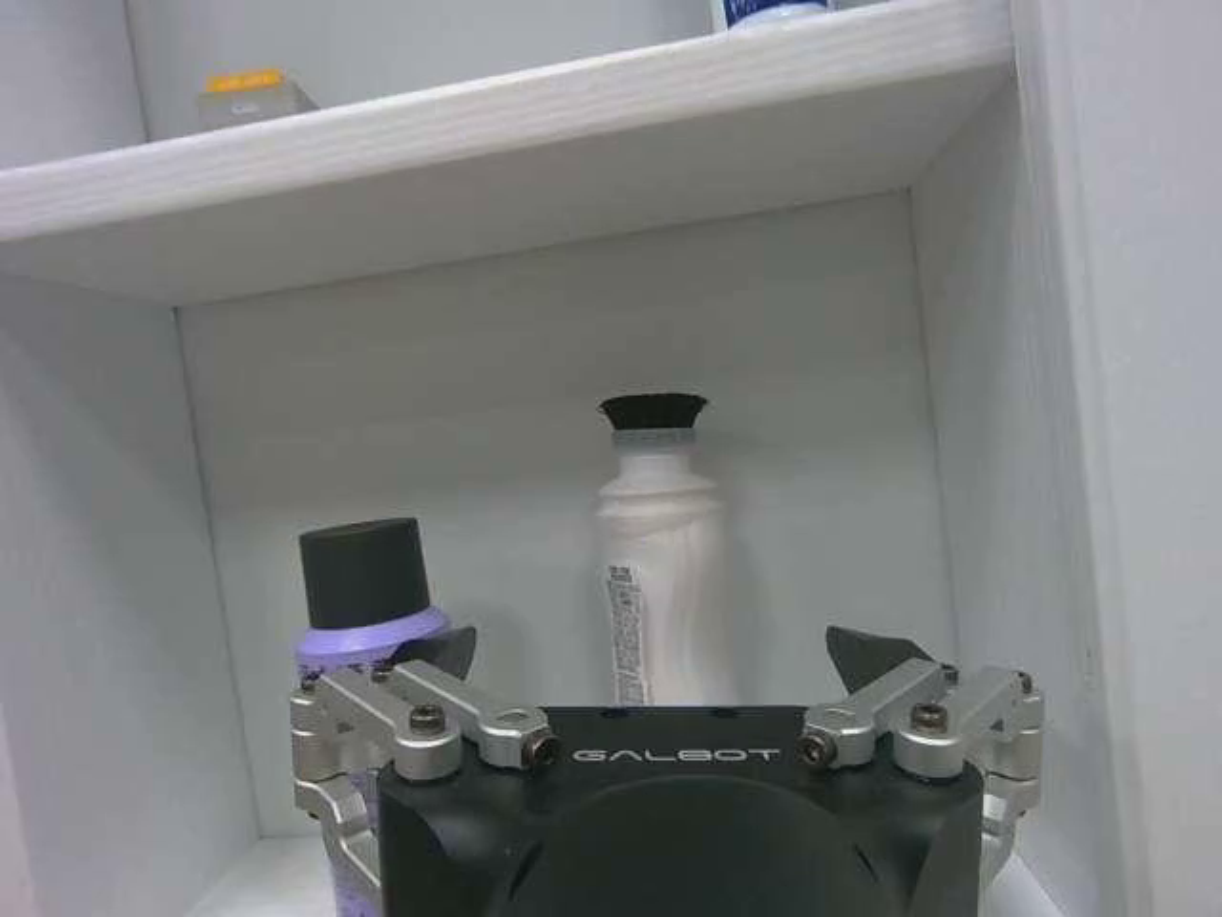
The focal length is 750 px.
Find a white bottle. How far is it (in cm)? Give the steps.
Location: (659, 511)
Endpoints: (604, 556), (724, 546)
Apparent size = √((724 − 604)² + (556 − 546)²) = 120 px
True size ≈ 3.6 cm
Depth = focal length × true size ÷ apparent size = 750 × 3.6 ÷ 120 = 22.5 cm
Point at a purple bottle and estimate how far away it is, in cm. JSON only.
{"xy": [367, 583], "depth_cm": 20.8}
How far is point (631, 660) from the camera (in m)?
0.225
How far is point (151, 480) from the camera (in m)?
0.256
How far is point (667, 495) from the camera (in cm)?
22.2
